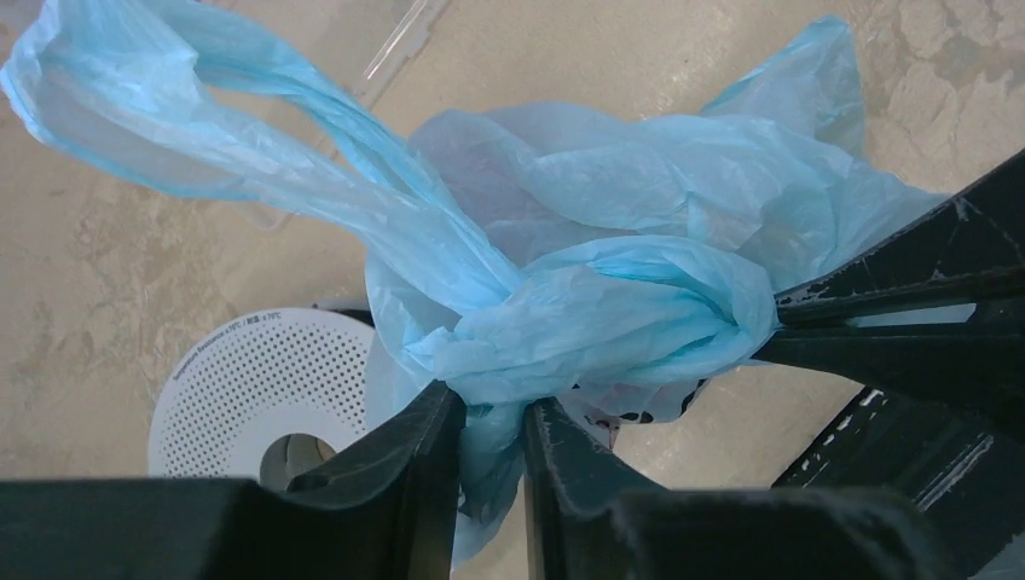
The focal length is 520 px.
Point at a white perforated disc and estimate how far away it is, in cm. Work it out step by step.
Location: (265, 383)
Edge pixels: (260, 462), (262, 311)
Size in pixels = sqrt((262 - 260)**2 + (462 - 311)**2) = 151 px
Actual size ~ 8.8 cm
Depth = focal length * actual size / size in pixels = 520 * 8.8 / 151 = 30.3 cm
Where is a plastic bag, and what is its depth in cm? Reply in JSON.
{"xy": [536, 314], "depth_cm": 12.0}
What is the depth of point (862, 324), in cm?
10.8
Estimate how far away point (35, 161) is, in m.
0.38
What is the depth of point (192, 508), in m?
0.03
